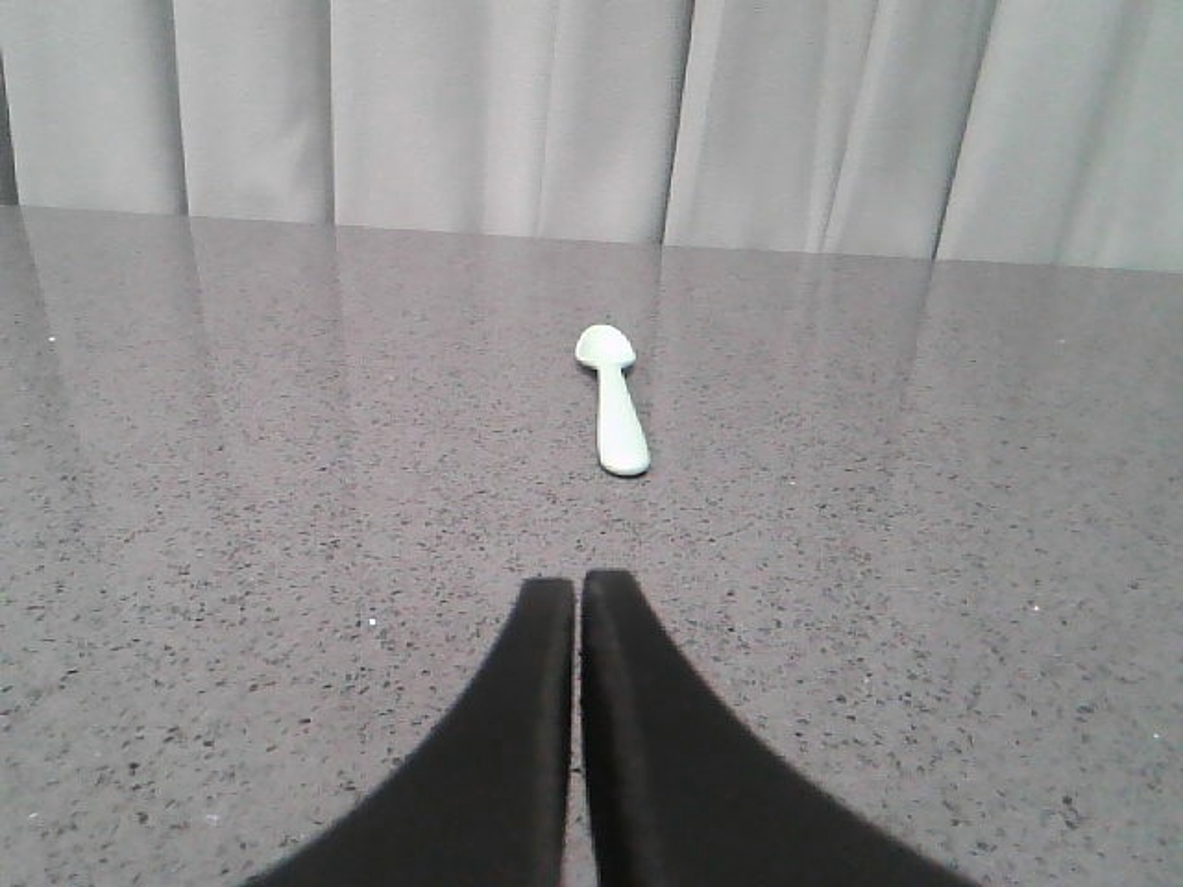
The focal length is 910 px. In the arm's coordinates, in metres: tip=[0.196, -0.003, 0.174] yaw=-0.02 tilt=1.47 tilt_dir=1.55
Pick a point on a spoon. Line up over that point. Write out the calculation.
Spoon: at (601, 350)
Spot straight below the gripper: below the image
Offset right in the image ≈ 0.035 m
Offset up in the image ≈ 0.366 m
Image right, in the arm's axes = (cos(yaw), sin(yaw)) = (cos(-0.02), sin(-0.02)) = (1.000, -0.020)
Image up, in the arm's axes = (-sin(yaw), cos(yaw)) = (0.020, 1.000)
Move = offset right · image right + offset up · image up = 0.035 · (1.000, -0.020) + 0.366 · (0.020, 1.000) = (0.042, 0.365) m
Goal = tip + move = (0.196, -0.003) + (0.042, 0.365) = (0.238, 0.362) m
Length of the move = √(0.042² + 0.365²) = 0.367 m
Lined up before the move (within 0.02 m)? 0.367 ≥ 0.02, so no
